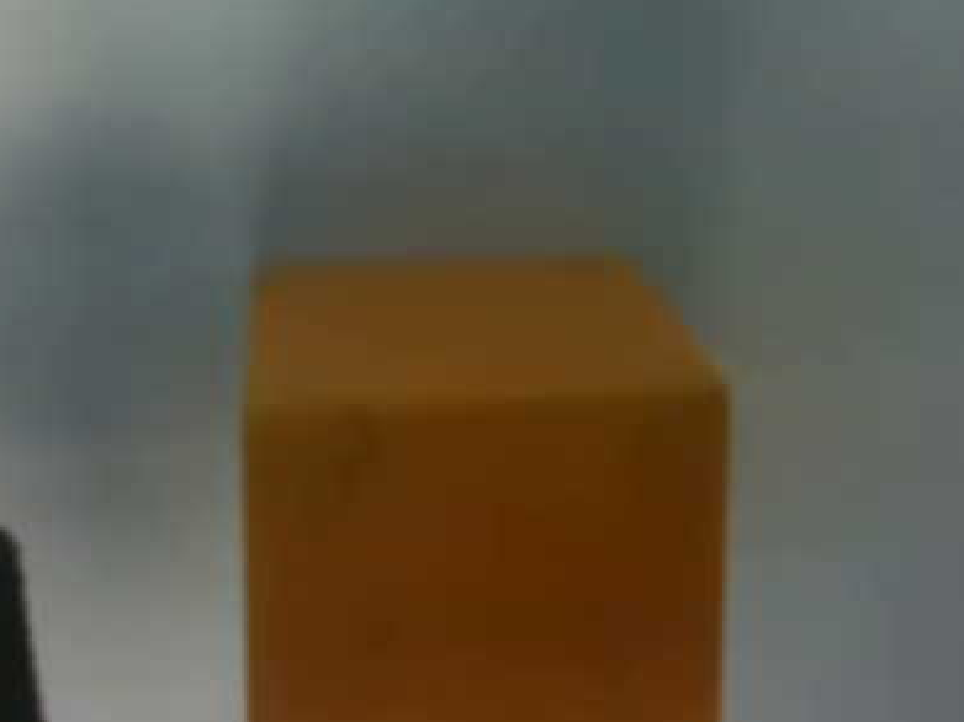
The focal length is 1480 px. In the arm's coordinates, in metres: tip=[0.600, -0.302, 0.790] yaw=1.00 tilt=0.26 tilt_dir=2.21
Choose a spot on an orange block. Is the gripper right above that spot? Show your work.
Orange block: at (486, 442)
Spot straight below the gripper: (499, 597)
Error right in the picture ≈ -0.001 m
Error up in the picture ≈ 0.015 m
Picture right, in the arm's axes = (cos(yaw), sin(yaw)) = (cos(1.00), sin(1.00)) = (0.540, 0.841)
Picture up, in the arm's axes = (-sin(yaw), cos(yaw)) = (-0.841, 0.540)
Move = error right × picture right + error up × picture up = -0.001 × (0.540, 0.841) + 0.015 × (-0.841, 0.540) = (-0.013, 0.007) m
New position = tip + move = (0.600, -0.302) + (-0.013, 0.007) = (0.587, -0.295) m
Distance to move = √((-0.013)² + 0.007²) = 0.015 m
Lined up (within 0.02 m)? 0.015 < 0.02, so yes
